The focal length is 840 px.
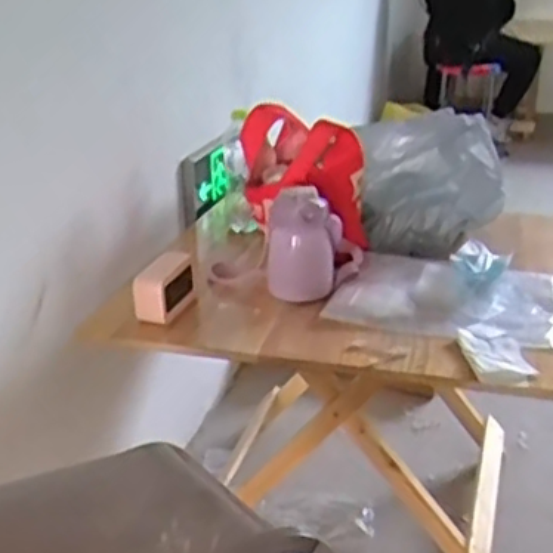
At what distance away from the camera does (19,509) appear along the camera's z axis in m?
0.563

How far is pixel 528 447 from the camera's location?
2.028 m

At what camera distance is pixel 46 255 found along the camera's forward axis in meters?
1.417

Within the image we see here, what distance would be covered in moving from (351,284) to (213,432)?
31.80 inches

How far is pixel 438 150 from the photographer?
1.592 metres

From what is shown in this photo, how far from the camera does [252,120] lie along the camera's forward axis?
1.556m

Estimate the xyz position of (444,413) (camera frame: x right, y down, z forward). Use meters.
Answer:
(0.408, 0.330, 2.006)

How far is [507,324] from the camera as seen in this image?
1.364 metres

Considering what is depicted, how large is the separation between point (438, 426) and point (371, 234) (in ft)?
2.014

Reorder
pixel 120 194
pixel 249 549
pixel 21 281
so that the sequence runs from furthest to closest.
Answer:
pixel 120 194 > pixel 21 281 > pixel 249 549

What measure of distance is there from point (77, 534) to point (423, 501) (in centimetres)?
101.1

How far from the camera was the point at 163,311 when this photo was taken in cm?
131.4

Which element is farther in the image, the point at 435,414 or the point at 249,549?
the point at 435,414

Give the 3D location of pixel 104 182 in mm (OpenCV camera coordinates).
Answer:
(-312, -167, 1581)

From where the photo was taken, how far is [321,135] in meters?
1.490

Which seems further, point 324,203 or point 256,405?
point 256,405

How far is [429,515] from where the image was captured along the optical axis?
4.820 feet

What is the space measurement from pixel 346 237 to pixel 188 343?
385 mm

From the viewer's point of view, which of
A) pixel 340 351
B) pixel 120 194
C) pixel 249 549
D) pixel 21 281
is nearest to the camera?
pixel 249 549

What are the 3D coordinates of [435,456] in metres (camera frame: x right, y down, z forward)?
(0.394, 0.443, 2.036)

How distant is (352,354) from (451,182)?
20.12 inches

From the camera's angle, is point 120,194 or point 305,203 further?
point 120,194

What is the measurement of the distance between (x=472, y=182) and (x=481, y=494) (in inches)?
24.49
